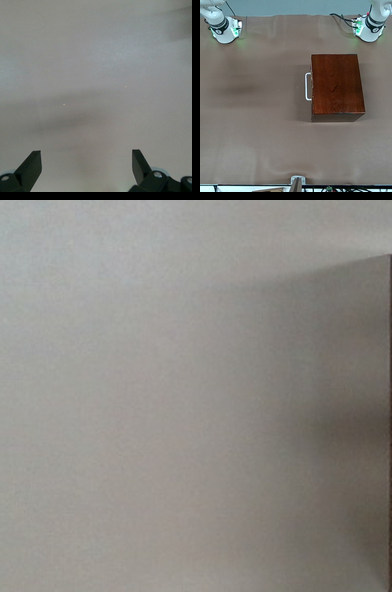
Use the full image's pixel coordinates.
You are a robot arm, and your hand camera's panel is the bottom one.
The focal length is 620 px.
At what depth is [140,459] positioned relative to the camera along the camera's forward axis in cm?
61.9

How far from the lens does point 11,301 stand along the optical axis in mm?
597

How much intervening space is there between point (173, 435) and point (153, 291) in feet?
0.458

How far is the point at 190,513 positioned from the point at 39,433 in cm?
17.1

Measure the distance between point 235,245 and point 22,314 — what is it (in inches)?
8.29

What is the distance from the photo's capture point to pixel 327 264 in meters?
0.565

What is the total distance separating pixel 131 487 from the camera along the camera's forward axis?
2.052ft

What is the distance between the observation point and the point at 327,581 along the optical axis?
0.629m

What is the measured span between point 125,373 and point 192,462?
4.31 inches

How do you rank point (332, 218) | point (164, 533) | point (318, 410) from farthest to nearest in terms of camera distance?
point (164, 533) → point (318, 410) → point (332, 218)

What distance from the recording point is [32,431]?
0.622m

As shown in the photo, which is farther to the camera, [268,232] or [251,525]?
[251,525]

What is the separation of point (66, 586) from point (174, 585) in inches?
4.52

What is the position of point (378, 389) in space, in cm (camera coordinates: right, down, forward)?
(17.5, -0.7, 58.4)

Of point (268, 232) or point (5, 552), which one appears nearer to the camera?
point (268, 232)

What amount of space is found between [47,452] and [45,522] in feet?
0.248

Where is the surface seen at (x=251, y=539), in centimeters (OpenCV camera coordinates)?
(5.7, 14.8, 62.6)

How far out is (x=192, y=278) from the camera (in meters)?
0.578

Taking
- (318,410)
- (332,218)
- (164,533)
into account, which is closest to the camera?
(332,218)

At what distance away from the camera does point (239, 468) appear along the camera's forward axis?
0.612 meters

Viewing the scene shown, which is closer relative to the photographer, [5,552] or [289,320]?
[289,320]

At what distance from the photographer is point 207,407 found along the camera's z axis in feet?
1.976

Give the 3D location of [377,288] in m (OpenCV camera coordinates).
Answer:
(0.168, -0.100, 0.565)
